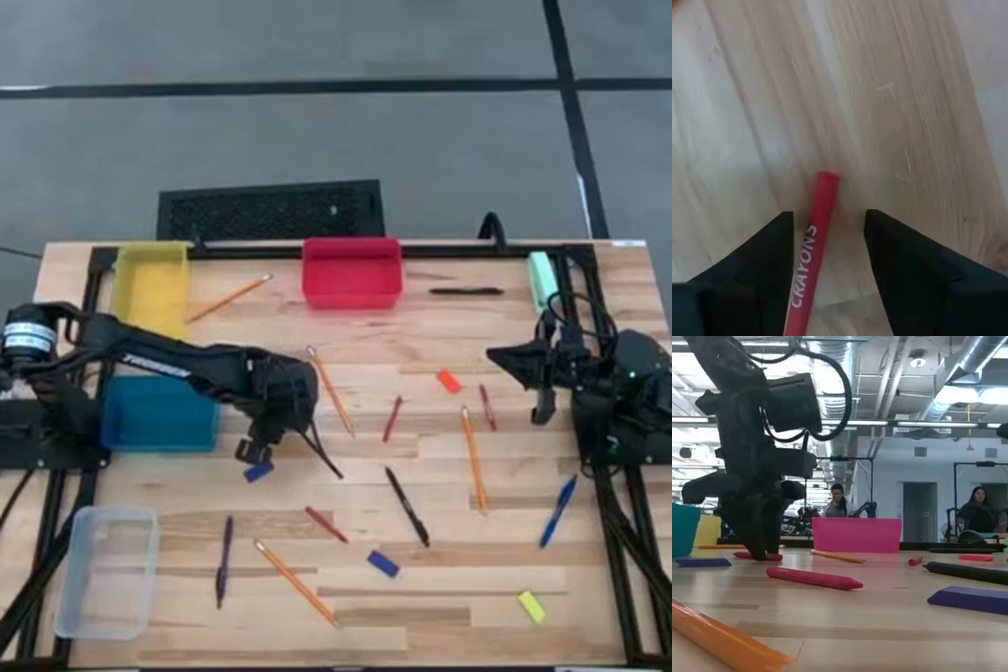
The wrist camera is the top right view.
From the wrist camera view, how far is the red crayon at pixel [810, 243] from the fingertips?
Approximately 1 centimetre
